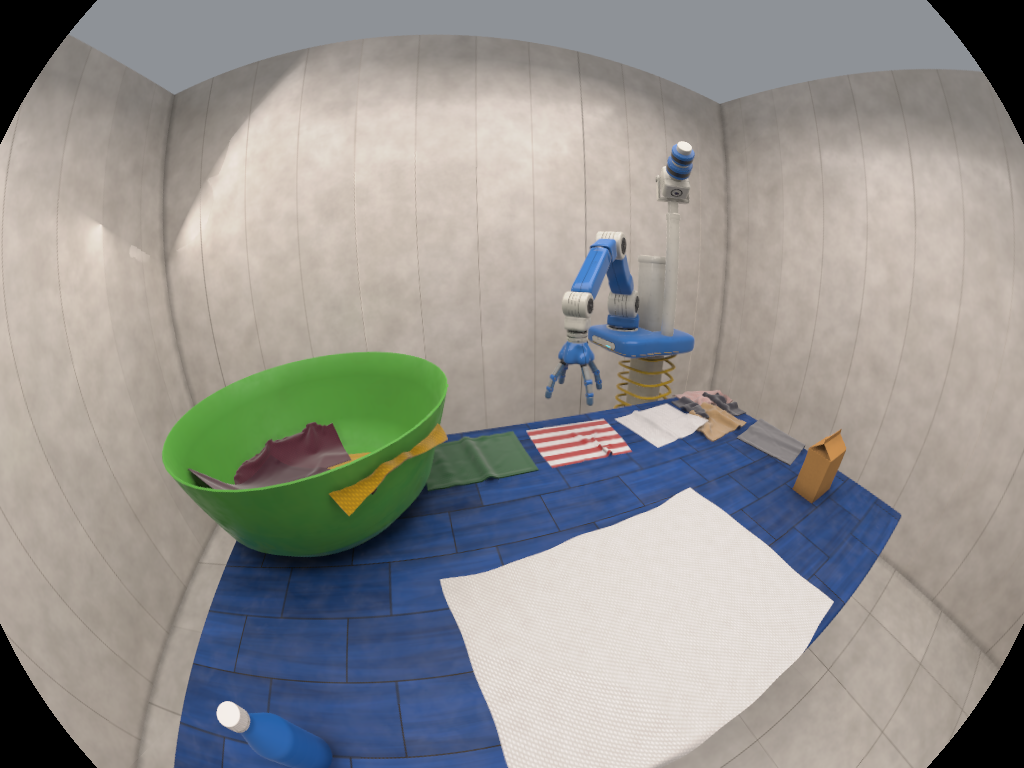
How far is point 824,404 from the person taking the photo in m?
1.411

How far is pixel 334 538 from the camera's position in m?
0.507

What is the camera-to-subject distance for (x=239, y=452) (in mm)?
755

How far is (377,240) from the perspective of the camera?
4.762ft

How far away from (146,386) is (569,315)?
1.965 meters

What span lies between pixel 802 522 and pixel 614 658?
0.590 meters

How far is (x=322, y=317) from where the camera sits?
4.921 feet

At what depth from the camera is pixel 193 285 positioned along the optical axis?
1198 millimetres

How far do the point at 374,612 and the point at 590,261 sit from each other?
40.06 inches

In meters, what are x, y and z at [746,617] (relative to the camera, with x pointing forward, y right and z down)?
(0.400, 0.415, 0.413)

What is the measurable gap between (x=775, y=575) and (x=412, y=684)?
69.0 cm

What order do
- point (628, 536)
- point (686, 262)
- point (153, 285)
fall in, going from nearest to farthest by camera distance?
point (628, 536), point (153, 285), point (686, 262)

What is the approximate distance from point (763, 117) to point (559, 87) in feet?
4.571

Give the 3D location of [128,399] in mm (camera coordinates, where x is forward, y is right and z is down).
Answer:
(836, -1755, 71)

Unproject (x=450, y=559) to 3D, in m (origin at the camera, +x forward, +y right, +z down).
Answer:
(0.603, -0.121, 0.346)

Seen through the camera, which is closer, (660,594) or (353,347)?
(660,594)

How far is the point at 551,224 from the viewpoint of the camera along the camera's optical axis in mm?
1651

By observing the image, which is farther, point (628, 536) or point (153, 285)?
point (153, 285)

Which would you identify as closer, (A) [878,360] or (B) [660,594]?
(B) [660,594]

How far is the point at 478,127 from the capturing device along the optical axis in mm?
1365

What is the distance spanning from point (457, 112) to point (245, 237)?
1233 millimetres

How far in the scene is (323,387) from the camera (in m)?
1.001

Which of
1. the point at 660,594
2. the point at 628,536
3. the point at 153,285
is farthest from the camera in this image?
the point at 153,285
